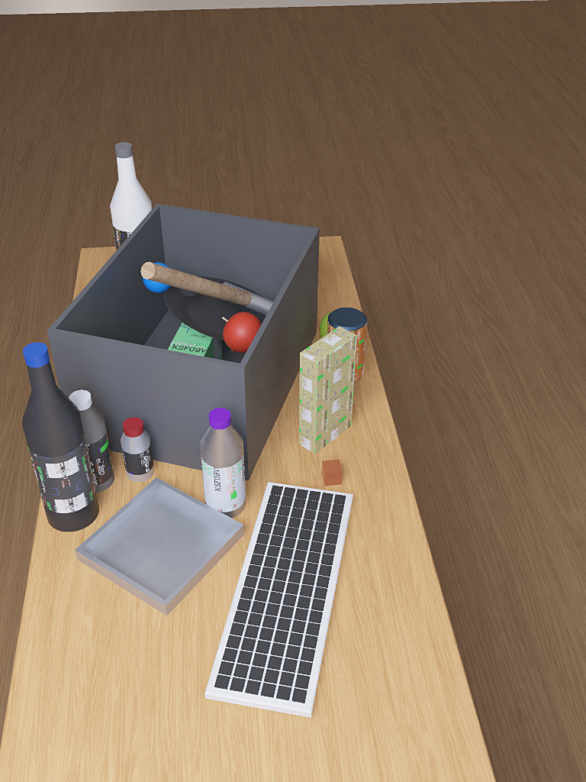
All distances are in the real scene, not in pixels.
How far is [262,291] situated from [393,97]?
305.0 centimetres

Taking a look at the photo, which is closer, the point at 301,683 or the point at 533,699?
the point at 301,683

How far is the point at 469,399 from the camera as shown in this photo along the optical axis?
2.551m

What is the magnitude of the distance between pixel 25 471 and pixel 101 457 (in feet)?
3.716

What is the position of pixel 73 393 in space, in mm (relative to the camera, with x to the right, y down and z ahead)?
(-310, 4, 1229)

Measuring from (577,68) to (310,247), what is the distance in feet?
12.492

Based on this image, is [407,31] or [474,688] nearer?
[474,688]

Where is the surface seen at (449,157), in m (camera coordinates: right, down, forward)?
(0.684, -1.016, 3.788)

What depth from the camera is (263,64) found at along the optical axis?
4.647 meters

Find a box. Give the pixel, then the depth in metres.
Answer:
(326, 389), 1.310 metres

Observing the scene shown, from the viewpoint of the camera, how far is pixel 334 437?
1399 mm

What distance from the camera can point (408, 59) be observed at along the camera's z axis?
4720 millimetres

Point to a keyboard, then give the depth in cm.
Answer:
(283, 602), 113.9 cm

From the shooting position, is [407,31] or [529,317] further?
[407,31]

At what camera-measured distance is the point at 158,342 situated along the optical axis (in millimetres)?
1594

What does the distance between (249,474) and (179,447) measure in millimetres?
115

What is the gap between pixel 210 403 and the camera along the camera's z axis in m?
1.250

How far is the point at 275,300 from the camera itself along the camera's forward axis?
1.315 meters

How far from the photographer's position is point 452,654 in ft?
3.608
